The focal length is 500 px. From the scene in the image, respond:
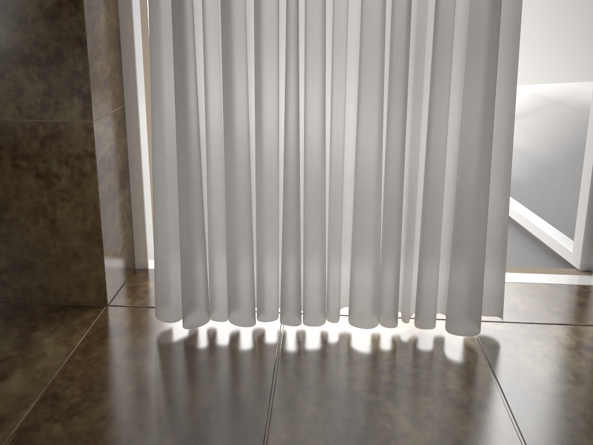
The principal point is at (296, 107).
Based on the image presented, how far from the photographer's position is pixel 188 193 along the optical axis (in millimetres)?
805

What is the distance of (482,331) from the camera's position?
2.86 feet

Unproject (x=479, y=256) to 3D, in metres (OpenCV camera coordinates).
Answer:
(0.29, 0.24, 0.80)

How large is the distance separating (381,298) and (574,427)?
31cm

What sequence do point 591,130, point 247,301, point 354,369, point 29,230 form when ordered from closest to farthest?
point 354,369 < point 247,301 < point 29,230 < point 591,130

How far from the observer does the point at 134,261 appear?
3.50ft

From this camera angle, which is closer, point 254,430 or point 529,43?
point 254,430

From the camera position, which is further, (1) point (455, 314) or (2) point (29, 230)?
(2) point (29, 230)

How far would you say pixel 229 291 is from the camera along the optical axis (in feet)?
2.77

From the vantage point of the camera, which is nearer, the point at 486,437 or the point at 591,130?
the point at 486,437

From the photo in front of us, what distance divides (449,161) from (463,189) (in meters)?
0.06

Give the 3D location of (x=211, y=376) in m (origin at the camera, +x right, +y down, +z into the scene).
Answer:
(-0.13, 0.41, 0.76)

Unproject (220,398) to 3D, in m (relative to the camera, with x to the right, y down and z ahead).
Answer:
(-0.11, 0.42, 0.72)

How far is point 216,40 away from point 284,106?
0.15m

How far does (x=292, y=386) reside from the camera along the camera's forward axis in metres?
0.75

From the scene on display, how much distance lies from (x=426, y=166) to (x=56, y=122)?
634 millimetres

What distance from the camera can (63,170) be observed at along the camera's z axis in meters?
0.89

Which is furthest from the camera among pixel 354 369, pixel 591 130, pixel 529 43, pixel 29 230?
pixel 529 43

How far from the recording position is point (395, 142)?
2.58 feet

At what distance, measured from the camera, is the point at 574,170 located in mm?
1110

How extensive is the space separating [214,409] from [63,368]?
26 cm

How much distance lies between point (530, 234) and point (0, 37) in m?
1.28

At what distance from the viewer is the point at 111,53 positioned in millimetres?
939
